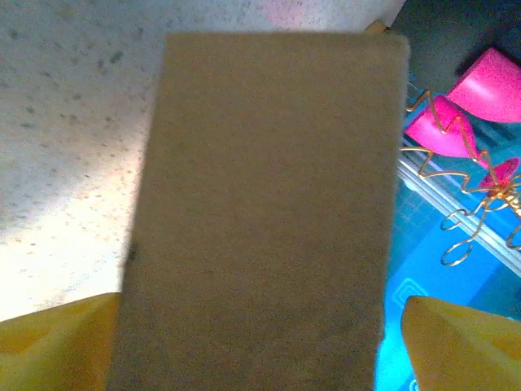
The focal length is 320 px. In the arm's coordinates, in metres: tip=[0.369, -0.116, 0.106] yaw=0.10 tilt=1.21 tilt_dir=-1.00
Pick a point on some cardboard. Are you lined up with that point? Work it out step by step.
Cardboard: at (254, 280)
Going straight down, the gripper lands at: (36, 110)
Offset right in the image ≈ 0.008 m
Offset up in the image ≈ 0.023 m (measured in the arm's xy plane; from this camera angle, the point appears below the landing spot)
Image right, in the arm's axes = (cos(yaw), sin(yaw)) = (cos(0.10), sin(0.10)) = (0.995, 0.100)
Image up, in the arm's axes = (-sin(yaw), cos(yaw)) = (-0.100, 0.995)
Move = offset right × image right + offset up × image up = 0.008 × (0.995, 0.100) + 0.023 × (-0.100, 0.995) = (0.006, 0.024) m
Goal = tip + move = (0.369, -0.116) + (0.006, 0.024) = (0.375, -0.092) m
Distance to move = √(0.006² + 0.024²) = 0.025 m
Lined up (within 0.02 m)? 0.025 ≥ 0.02, so no
